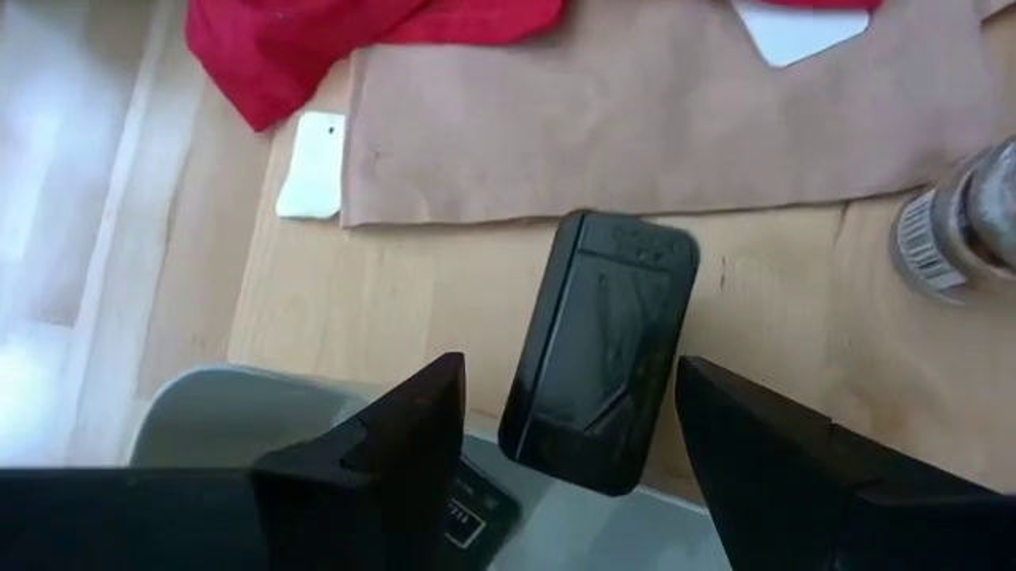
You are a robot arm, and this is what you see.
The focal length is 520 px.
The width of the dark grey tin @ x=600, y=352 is 1.2 inches.
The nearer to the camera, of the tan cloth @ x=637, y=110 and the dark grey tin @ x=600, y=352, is the dark grey tin.
